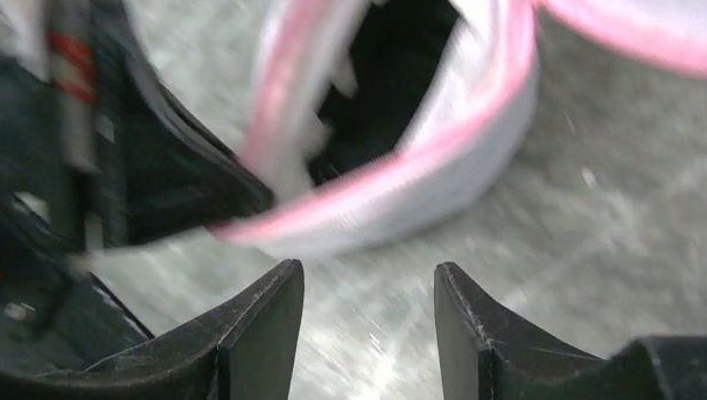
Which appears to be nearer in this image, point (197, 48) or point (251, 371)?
point (251, 371)

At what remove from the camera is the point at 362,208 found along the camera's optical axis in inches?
7.73

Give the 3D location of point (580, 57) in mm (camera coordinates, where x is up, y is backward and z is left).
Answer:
(75, -259, -120)

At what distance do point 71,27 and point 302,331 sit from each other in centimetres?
19.1

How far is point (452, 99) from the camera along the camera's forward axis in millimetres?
192

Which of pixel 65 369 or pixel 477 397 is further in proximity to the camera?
pixel 65 369

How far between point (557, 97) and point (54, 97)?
0.224 m

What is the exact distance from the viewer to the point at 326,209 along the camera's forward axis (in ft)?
0.663

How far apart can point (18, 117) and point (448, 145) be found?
0.152 meters

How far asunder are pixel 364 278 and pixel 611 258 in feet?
0.424

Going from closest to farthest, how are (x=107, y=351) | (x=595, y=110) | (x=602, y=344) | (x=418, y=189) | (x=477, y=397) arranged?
(x=477, y=397) < (x=418, y=189) < (x=602, y=344) < (x=595, y=110) < (x=107, y=351)

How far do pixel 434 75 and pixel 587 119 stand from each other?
8.7 centimetres

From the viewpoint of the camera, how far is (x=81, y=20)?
0.179 meters

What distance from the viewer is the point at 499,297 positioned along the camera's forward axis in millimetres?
253

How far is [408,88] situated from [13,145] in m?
0.191

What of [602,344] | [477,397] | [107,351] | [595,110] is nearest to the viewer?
[477,397]

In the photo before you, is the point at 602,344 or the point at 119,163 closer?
the point at 119,163

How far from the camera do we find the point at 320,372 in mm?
285

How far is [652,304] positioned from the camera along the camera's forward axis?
225mm

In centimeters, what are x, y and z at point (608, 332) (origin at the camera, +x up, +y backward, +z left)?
(-6.3, -23.0, -12.1)

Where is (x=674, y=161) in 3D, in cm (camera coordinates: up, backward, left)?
(1.9, -23.2, -15.5)

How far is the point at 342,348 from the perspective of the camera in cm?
28.2

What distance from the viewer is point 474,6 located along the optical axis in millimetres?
194
